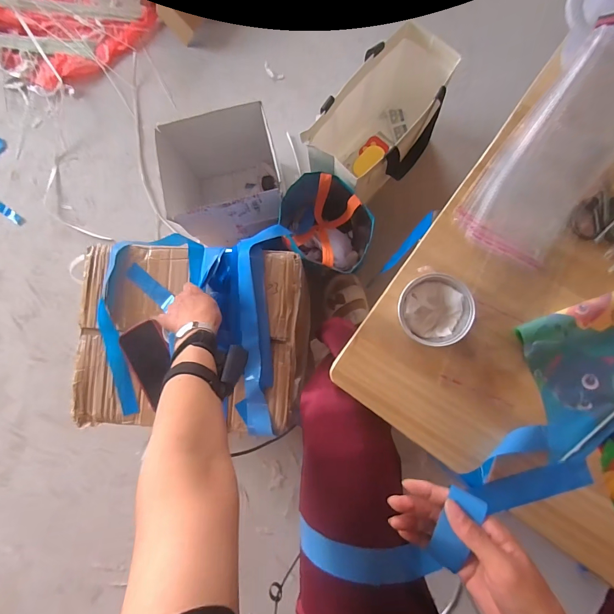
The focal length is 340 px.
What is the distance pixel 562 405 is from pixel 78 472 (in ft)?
4.097

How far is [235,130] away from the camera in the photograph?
37.12 inches

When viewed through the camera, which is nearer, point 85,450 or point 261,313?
point 261,313

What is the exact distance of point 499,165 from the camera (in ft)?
1.442

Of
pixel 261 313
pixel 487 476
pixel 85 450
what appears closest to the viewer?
pixel 487 476

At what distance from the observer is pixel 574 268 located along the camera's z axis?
1.395 ft

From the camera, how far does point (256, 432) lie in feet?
2.089

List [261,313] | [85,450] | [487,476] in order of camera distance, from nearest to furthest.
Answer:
[487,476], [261,313], [85,450]

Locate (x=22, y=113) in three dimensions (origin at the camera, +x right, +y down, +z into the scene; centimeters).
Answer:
(-94.1, -63.8, 113.9)

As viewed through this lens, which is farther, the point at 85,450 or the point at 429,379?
the point at 85,450

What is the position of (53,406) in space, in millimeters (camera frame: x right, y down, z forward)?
(-789, 309, 1073)

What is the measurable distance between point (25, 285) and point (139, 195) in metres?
0.462

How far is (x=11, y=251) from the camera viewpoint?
1095mm

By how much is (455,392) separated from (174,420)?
32.0cm

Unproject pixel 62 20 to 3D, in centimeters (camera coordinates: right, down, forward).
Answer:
(-80.5, -94.4, 113.6)

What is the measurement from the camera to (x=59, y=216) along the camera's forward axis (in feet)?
3.525

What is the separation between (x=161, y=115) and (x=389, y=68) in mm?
698

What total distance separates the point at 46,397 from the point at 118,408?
608mm

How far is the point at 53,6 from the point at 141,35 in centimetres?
33.4

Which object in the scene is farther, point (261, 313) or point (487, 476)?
point (261, 313)

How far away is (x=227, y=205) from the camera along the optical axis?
765 millimetres

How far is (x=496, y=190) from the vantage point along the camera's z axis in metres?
0.437

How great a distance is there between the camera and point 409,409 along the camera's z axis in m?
0.417
